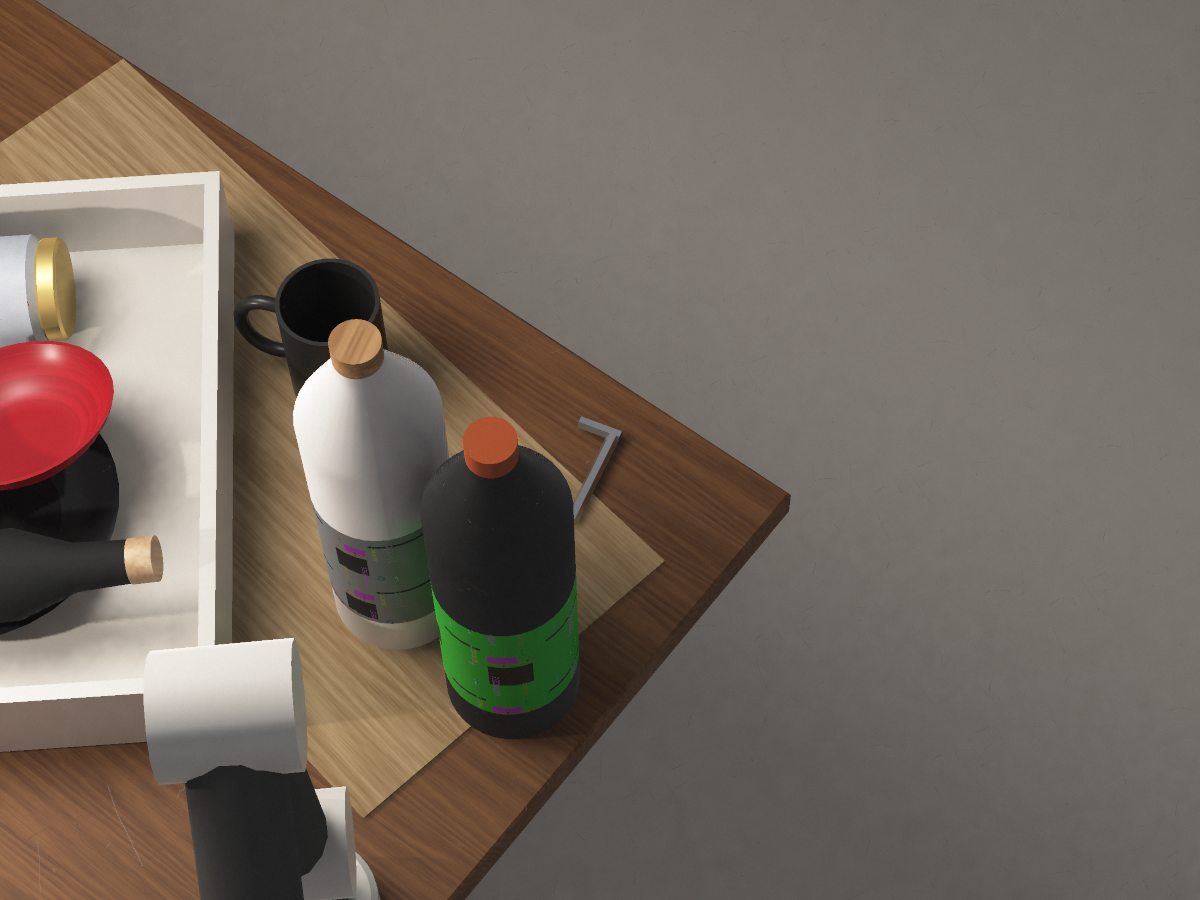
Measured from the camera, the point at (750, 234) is 2.78 m away.
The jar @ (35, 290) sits 1.64 m from the camera.
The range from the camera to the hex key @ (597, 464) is 1.64 m.
